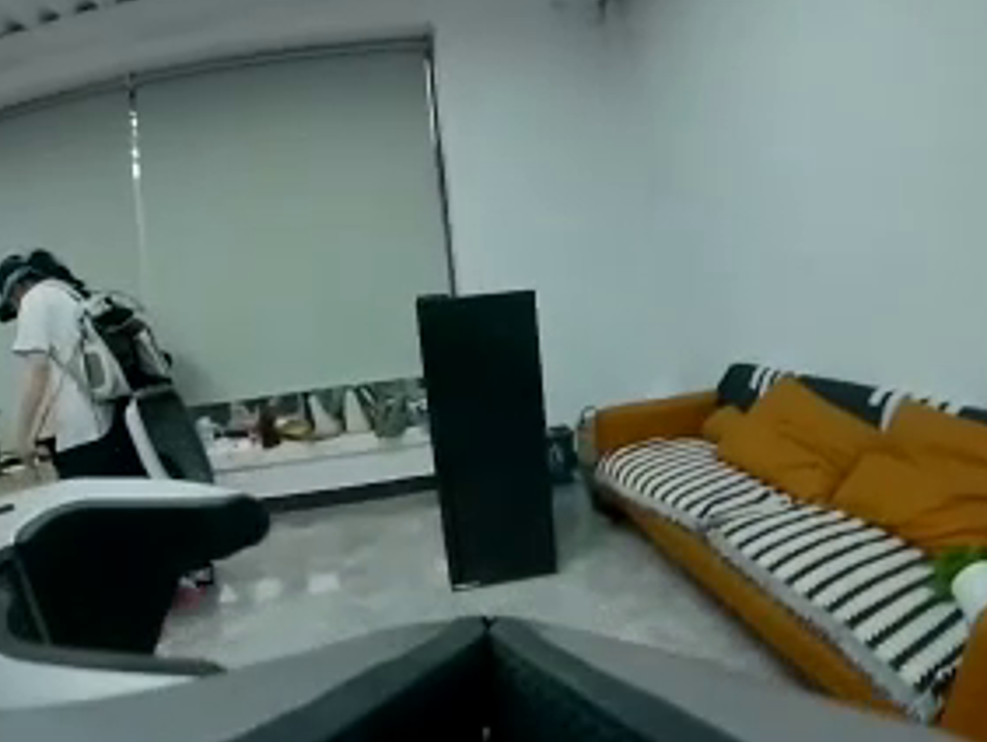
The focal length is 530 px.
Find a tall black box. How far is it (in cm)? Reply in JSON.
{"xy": [488, 386], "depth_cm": 180.5}
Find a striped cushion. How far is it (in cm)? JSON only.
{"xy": [754, 533], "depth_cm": 128.3}
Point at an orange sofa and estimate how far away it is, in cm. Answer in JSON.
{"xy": [922, 488], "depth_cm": 107.2}
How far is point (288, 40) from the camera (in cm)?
263.1
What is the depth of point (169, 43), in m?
2.447
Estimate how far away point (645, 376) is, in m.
3.032
